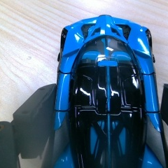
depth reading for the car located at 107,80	7.4 centimeters
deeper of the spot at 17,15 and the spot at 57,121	The spot at 17,15
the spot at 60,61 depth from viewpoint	9.1 centimeters
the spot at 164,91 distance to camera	8.4 centimeters
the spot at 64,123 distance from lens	7.5 centimeters
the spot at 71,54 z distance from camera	9.1 centimeters
